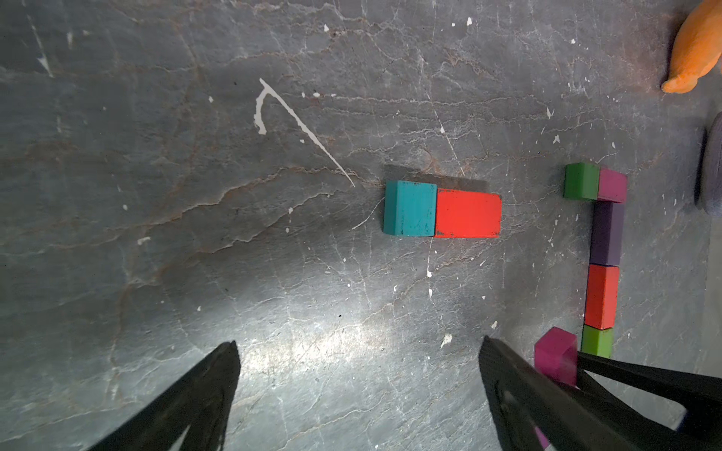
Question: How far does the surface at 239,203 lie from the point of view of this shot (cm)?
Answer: 12.4 cm.

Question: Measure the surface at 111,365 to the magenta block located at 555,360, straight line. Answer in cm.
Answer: 24.1 cm.

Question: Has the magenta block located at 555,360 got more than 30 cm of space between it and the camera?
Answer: No.

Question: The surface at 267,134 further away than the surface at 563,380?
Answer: No.

